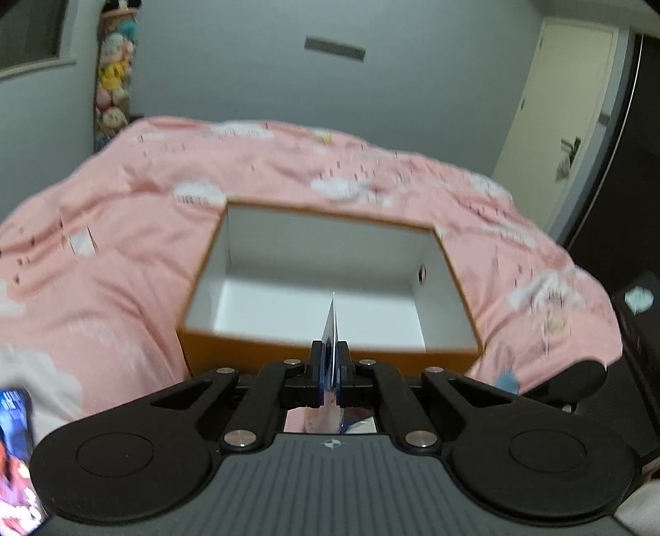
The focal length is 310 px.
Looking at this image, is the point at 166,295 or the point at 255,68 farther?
the point at 255,68

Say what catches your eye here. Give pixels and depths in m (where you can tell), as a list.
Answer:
- pink bedspread [124, 248]: 0.358 m
- flat blue-and-white tube [331, 330]

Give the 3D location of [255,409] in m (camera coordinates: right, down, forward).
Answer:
(-0.019, 0.034, 0.072)

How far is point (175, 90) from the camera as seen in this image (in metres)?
1.624

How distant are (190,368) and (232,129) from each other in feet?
3.504

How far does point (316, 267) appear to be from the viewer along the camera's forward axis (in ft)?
1.573

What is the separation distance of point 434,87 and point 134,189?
226.4cm

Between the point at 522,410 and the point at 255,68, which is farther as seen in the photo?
the point at 255,68

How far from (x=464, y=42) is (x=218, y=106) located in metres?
1.922

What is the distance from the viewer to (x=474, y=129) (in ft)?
7.231

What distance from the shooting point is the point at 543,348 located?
316 millimetres

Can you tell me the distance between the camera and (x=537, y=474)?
0.040m

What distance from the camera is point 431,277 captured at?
0.419 m

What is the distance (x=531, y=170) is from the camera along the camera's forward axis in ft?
6.662

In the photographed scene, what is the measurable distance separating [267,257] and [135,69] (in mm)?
2106

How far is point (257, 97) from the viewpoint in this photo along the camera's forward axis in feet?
5.931

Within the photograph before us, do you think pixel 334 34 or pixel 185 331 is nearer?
pixel 185 331

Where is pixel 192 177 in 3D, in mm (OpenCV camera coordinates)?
(-281, -197, 554)
